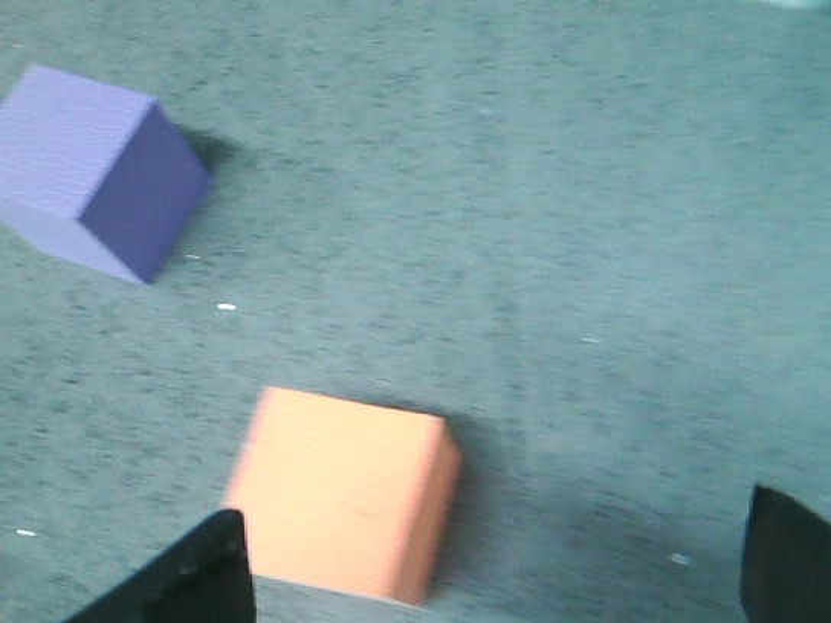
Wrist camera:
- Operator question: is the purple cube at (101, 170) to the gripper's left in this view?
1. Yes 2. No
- 1
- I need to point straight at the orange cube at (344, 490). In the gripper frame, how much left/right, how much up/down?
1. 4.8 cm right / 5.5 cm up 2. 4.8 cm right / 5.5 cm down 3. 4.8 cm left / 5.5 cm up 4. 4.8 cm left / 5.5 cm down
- 4
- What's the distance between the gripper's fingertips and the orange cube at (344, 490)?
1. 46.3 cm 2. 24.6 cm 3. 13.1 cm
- 3
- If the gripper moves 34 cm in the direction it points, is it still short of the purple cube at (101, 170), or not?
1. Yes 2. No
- 2
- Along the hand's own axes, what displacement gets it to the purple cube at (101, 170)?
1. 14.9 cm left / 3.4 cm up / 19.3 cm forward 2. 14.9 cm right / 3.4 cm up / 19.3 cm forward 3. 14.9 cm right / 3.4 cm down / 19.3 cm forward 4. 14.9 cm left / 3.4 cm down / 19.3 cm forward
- 1
